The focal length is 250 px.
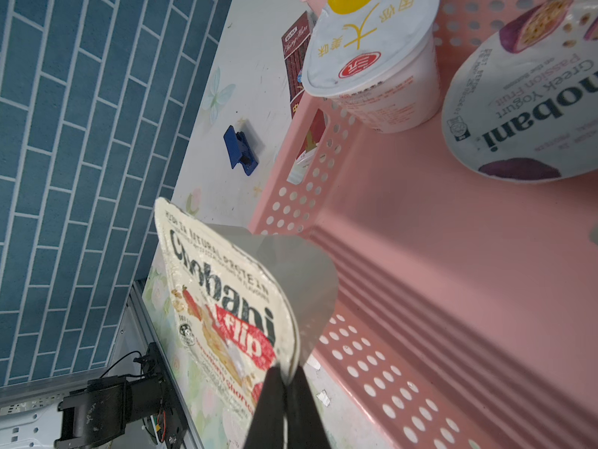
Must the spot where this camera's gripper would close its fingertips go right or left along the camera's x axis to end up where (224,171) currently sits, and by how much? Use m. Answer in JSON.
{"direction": "left", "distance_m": 0.129}

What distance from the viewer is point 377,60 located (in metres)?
0.17

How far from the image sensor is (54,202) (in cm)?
48.0

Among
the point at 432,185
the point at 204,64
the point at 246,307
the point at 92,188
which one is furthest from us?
the point at 204,64

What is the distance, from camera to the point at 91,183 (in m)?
0.51

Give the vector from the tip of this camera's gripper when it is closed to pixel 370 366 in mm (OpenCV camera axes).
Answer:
(62, 49, 103)

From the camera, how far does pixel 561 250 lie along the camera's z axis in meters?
0.18

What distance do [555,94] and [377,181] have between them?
5.13 inches

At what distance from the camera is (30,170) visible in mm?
440

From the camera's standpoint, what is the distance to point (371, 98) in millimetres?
200

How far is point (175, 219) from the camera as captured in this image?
107 millimetres

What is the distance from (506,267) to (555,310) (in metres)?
0.03

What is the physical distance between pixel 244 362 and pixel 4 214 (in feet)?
2.10

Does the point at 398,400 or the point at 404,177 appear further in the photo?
the point at 404,177

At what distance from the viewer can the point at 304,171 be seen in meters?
0.26

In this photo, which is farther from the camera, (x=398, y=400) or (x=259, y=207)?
(x=259, y=207)

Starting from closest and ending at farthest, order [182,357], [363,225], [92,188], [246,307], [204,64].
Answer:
[246,307] → [363,225] → [182,357] → [92,188] → [204,64]

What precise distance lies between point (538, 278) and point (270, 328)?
0.20 m

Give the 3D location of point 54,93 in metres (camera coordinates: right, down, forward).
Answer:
(-0.448, -0.223, 0.431)

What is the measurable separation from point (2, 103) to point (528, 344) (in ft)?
2.42

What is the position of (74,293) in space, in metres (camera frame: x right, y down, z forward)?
(-0.547, 0.155, 0.564)

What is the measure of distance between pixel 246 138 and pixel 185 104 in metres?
0.28

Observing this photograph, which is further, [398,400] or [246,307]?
[398,400]

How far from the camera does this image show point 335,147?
0.884ft

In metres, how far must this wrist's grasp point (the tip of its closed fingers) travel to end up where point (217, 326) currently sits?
0.04

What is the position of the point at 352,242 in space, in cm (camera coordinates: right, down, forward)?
(5.5, 1.8, 27.0)

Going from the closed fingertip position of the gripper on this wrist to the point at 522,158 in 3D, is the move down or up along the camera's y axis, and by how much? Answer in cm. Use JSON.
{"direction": "up", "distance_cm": 8.8}
